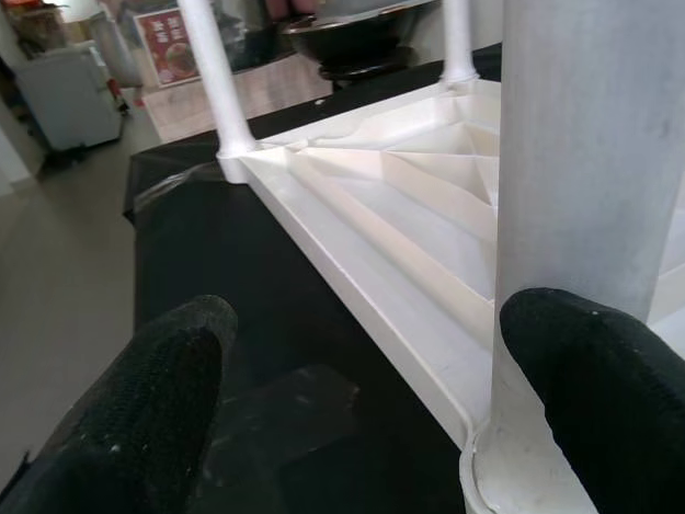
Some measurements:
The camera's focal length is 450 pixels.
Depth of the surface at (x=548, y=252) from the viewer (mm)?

Roughly 97 millimetres from the viewpoint.

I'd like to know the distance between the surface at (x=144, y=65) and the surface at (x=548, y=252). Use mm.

Approximately 1381 millimetres.

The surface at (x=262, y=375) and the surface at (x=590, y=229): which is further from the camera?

I'd go with the surface at (x=262, y=375).

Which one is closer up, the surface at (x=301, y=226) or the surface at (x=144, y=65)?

The surface at (x=301, y=226), I think.

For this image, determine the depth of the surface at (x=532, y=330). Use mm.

Close to 88 millimetres.

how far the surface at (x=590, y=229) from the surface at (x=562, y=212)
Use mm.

approx 6 millimetres

